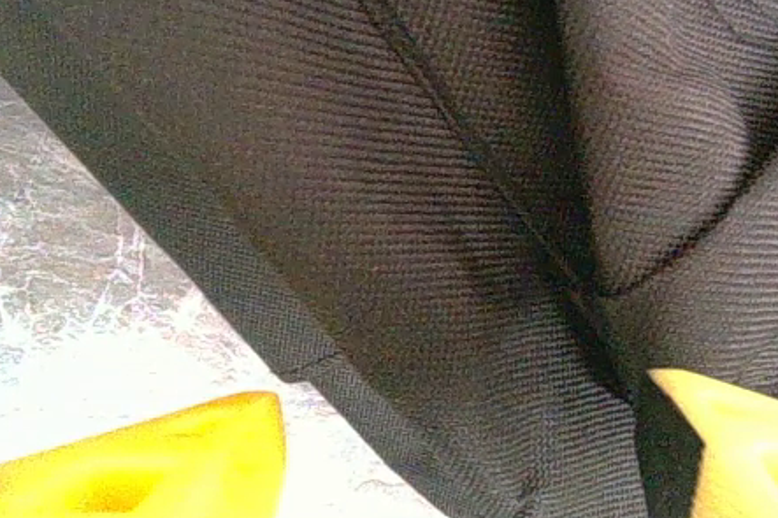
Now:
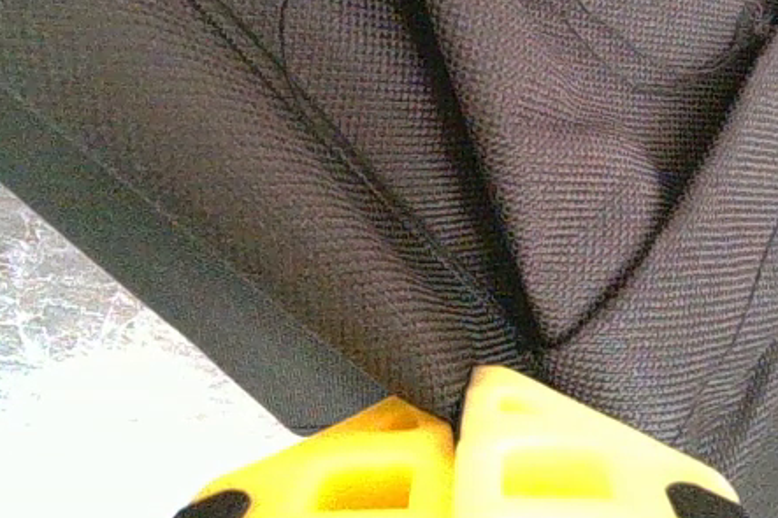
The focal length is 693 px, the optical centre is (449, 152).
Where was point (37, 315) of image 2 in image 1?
[21, 288]
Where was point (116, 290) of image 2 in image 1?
[115, 266]
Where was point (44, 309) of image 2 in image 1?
[30, 283]
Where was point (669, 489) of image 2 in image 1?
on the gripper
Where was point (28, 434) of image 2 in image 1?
[1, 425]
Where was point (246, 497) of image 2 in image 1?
on the gripper
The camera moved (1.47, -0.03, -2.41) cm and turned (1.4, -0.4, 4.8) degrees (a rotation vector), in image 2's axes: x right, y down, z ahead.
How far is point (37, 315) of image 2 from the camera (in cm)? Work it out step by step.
In image 1: (21, 288)
Lens distortion: small
Without the rotation = (21, 288) rotated by (-1.4, 0.4, -4.8) degrees = (39, 340)
Parallax in y = 340 - 315 = 25 px
Pixels from centre = 340 - 152 = 188 px
Depth = (focal length * move down - pixels from centre * move ahead) / parallax = (693 * (-0.03) - 188 * (-2.41)) / 25 = (-20.79 - (-453.08)) / 25 = 432.29 / 25 = 17.3 cm
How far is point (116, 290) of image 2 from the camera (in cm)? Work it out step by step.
In image 1: (115, 266)
Lens distortion: small
Without the rotation = (115, 266) rotated by (-1.4, 0.4, -4.8) degrees = (131, 310)
Parallax in y = 310 - 290 = 20 px
Pixels from centre = 310 - 152 = 158 px
Depth = (focal length * move down - pixels from centre * move ahead) / parallax = (693 * (-0.03) - 158 * (-2.41)) / 20 = (-20.79 - (-380.78)) / 20 = 359.99 / 20 = 18.0 cm
